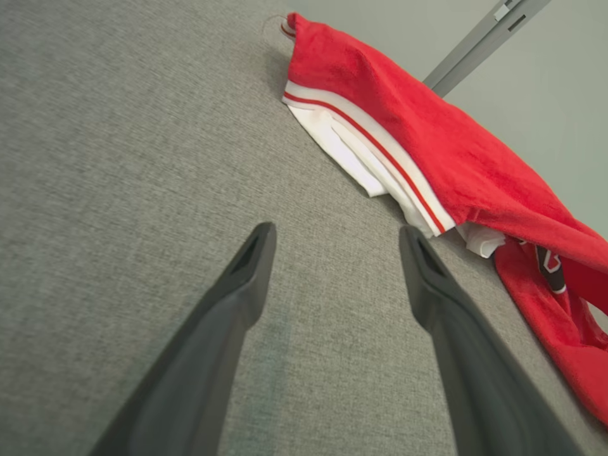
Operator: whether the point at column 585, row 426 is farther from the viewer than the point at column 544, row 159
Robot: No.
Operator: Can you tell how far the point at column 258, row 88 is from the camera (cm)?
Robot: Around 20.0 cm.
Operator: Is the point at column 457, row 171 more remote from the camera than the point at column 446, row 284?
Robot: Yes.
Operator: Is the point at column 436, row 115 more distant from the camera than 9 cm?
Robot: Yes.
